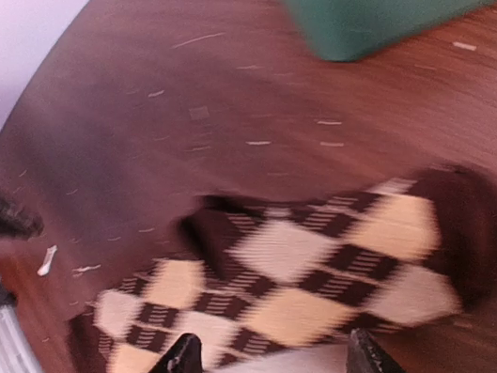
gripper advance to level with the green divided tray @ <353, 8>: 12.2cm
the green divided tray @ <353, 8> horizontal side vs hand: right
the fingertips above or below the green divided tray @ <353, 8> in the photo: below
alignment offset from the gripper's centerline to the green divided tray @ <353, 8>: right: 4.6cm, up: 11.2cm
